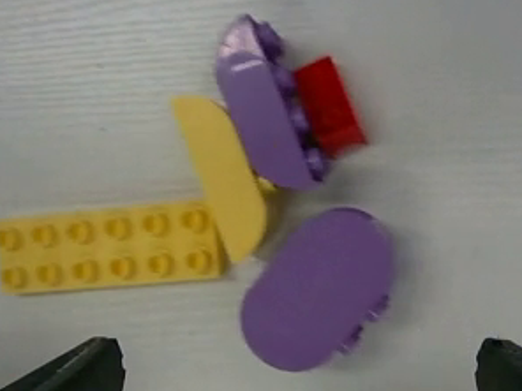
Question: If the yellow lego seen at [166, 242] tows the purple lego seen at [311, 303] behind it, which way is the pair heading in the image, left or right?
Answer: left

Question: Keeping the yellow lego seen at [166, 242] visible while masking the purple lego seen at [311, 303], from which side of the image should a card slide in: right or left?
Answer: right

